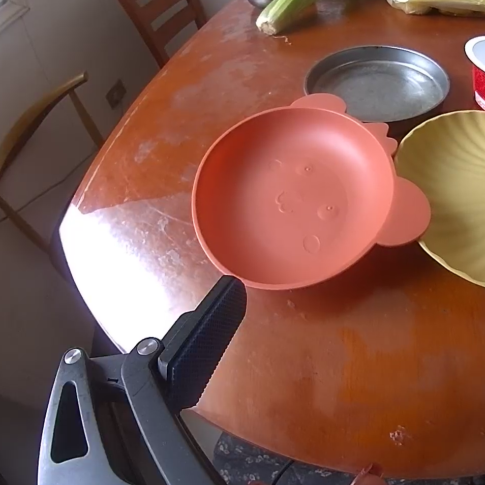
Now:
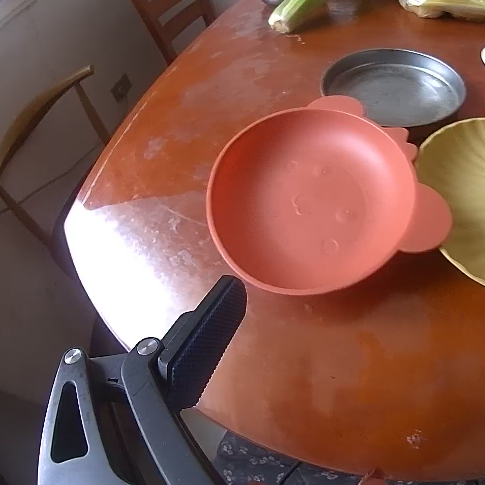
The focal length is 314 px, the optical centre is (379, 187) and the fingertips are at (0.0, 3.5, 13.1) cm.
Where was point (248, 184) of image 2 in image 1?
[232, 184]
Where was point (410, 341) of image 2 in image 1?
[393, 337]
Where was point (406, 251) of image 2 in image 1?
[384, 245]
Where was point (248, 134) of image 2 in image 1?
[232, 135]
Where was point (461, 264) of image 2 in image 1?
[441, 258]
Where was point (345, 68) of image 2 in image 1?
[330, 67]
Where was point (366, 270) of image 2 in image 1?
[344, 264]
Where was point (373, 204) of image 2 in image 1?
[354, 199]
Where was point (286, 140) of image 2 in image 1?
[270, 139]
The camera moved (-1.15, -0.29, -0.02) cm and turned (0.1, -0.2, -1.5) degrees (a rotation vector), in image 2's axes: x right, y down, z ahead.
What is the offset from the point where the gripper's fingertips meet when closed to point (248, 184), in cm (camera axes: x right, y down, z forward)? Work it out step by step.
Match in image 1: (232, 184)
Lens distortion: too large to triangulate
Depth ≈ 21.6 cm
Right of the camera ≈ -9.5 cm
Down from the camera ≈ -0.2 cm
Offset = (right, down, depth) − fingertips = (-9.5, -0.2, 21.6) − (0.0, 3.5, 13.1) = (-9.5, -3.7, 8.5) cm
If I closed now, would that point be between the fingertips? no
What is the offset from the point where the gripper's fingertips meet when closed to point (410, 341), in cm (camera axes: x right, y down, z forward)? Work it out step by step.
Match in image 1: (393, 337)
Lens distortion: too large to triangulate
Depth ≈ 15.9 cm
Right of the camera ≈ 1.7 cm
Down from the camera ≈ 8.6 cm
Offset = (right, down, depth) − fingertips = (1.7, 8.6, 15.9) − (0.0, 3.5, 13.1) = (1.7, 5.1, 2.8) cm
If I closed now, would that point be between the fingertips? no
